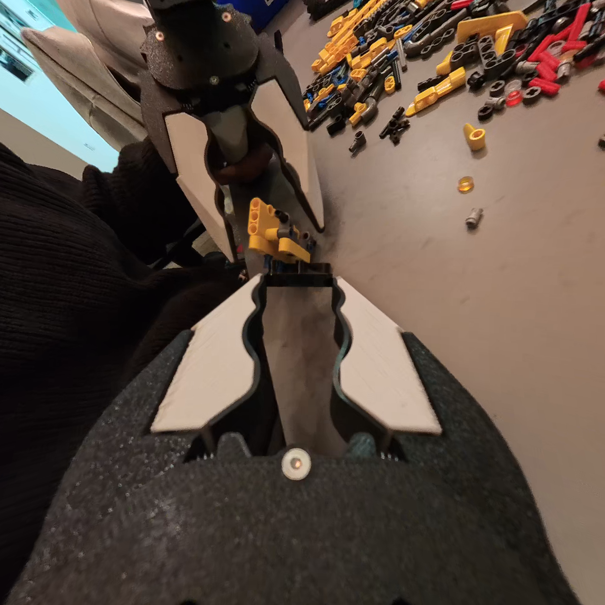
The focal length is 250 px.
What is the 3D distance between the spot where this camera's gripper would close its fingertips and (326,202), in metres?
0.091

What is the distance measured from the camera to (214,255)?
0.419 m

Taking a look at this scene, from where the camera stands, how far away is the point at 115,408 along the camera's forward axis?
0.066 m

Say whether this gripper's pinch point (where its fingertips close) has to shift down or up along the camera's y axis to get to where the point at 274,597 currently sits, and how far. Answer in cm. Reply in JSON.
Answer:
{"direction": "down", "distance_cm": 5.7}

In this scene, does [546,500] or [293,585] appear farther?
[546,500]

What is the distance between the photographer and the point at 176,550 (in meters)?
0.041

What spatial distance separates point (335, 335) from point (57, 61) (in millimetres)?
1044

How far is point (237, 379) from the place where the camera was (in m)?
0.075

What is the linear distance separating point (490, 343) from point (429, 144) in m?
0.138

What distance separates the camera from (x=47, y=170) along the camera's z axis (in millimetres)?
299

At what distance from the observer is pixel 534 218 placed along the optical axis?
0.412 feet

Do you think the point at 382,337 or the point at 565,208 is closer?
the point at 382,337

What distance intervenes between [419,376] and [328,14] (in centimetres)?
44.6

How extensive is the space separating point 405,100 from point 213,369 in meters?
0.241

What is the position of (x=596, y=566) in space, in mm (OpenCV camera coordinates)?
(97, 87, 84)

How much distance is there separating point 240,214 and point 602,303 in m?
0.272

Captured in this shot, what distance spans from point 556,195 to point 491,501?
0.146 m

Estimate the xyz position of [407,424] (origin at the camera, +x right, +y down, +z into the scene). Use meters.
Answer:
(0.026, 0.031, 0.063)

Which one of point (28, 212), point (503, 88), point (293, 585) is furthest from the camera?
point (28, 212)

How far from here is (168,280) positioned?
0.954 feet

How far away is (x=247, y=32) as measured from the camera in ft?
0.543

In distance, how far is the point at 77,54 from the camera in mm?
637

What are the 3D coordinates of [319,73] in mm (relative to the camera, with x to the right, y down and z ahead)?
(19, -253, 280)

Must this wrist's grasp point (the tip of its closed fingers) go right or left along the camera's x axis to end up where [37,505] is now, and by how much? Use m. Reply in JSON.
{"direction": "left", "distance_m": 0.169}

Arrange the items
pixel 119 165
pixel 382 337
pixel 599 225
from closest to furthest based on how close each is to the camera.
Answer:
pixel 382 337, pixel 599 225, pixel 119 165

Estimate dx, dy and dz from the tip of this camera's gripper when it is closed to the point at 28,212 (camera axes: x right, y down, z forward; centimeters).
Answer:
(-23.2, -6.2, 6.2)

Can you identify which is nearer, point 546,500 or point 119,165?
point 546,500
